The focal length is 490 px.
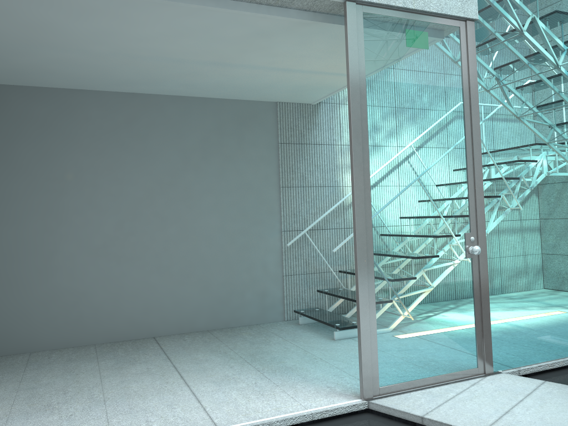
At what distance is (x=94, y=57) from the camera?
124 inches

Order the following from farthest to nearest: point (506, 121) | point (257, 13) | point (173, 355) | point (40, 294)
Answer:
point (40, 294) > point (173, 355) > point (506, 121) > point (257, 13)

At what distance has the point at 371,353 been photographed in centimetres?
250

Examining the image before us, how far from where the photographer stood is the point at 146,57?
319 cm

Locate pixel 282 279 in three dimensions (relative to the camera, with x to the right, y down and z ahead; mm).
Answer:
(-13, 757, 4463)

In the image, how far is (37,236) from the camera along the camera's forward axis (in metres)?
3.71

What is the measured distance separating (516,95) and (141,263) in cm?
299

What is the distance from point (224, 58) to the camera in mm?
3272

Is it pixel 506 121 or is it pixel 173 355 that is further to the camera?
pixel 173 355

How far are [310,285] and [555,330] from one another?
2.10m

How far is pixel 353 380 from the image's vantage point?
2.77 meters

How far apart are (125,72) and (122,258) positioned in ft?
4.79

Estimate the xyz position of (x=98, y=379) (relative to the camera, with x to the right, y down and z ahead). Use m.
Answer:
(-1.12, 1.10, 2.96)

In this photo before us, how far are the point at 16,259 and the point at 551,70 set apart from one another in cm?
393

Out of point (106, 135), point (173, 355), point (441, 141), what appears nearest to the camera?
point (441, 141)

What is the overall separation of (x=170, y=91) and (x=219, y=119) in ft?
1.62

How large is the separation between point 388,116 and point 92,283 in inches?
103

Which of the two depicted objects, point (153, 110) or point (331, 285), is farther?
point (331, 285)

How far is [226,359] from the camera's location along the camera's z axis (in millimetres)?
3273

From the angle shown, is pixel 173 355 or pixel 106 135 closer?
pixel 173 355

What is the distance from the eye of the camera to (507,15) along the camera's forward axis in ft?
9.86

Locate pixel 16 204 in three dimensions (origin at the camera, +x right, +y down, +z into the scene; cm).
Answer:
(-199, 6, 366)

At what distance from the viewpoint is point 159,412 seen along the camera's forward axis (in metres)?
2.40
